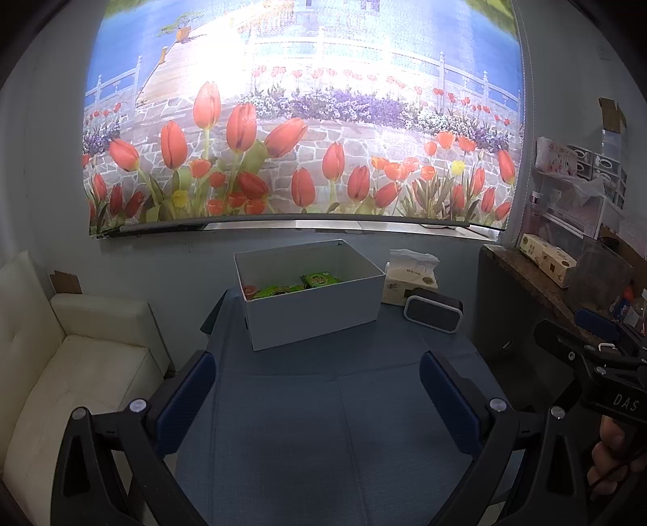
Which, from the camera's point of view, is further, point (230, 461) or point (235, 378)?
point (235, 378)

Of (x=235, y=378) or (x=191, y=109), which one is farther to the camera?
(x=191, y=109)

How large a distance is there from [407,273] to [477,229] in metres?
0.478

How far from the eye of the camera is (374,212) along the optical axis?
65.0cm

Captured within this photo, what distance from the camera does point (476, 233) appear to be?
0.802 meters

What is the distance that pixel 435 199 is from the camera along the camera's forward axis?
0.646 metres

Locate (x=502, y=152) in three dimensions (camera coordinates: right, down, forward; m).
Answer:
(0.598, -0.415, 0.569)

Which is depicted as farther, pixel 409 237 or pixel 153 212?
pixel 409 237

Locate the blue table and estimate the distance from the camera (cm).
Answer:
[324,425], 33.0 cm

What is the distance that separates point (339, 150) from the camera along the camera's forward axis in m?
0.562

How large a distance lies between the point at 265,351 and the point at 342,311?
17.3 centimetres

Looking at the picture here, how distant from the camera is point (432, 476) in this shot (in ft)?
0.797

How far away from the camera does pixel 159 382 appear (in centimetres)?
78.7

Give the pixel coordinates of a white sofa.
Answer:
(61, 364)

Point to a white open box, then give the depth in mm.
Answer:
(316, 312), 471 mm

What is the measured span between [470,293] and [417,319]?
0.498 m

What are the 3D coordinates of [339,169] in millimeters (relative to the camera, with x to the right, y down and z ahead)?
(52, -279, 588)

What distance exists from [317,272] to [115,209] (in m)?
0.659

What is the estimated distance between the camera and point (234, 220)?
0.610m

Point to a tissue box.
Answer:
(409,279)

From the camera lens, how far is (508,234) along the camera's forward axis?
72.7cm
